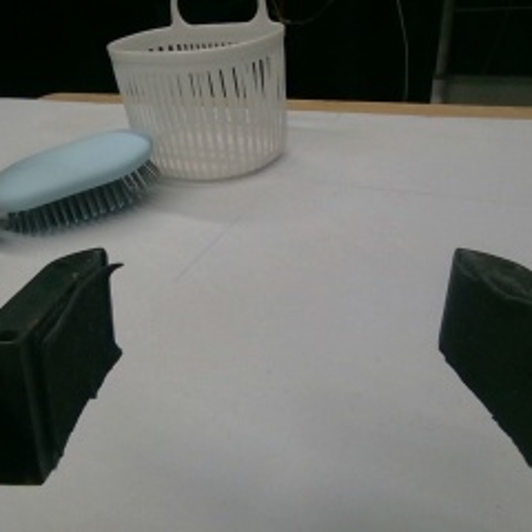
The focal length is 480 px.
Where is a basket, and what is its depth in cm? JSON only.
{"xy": [198, 72], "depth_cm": 30.9}
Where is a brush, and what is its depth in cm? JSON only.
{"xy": [85, 180], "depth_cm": 31.1}
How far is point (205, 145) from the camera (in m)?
0.340
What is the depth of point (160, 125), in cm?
34.5
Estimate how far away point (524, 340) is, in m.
0.076
